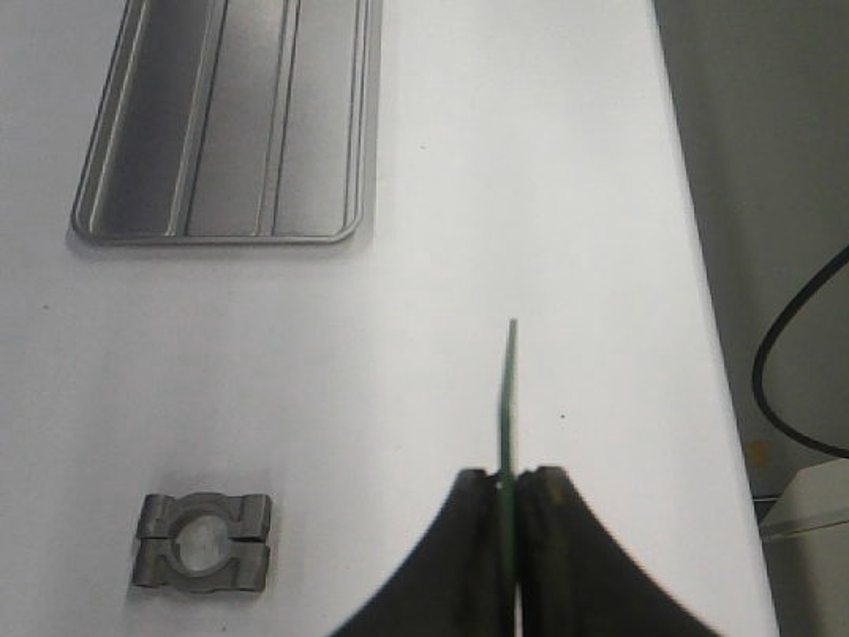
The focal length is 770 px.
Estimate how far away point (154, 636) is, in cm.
31.4
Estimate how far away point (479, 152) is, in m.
0.433
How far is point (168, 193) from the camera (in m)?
0.408
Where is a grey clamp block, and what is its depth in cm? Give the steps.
Location: (244, 554)
Edge pixels: (139, 540), (264, 544)
Apparent span = sqrt((264 - 139)^2 + (544 - 540)^2) = 125 px
Actual span: about 5.1 cm
Depth = focal length * actual span / apparent span = 770 * 5.1 / 125 = 31.4 cm
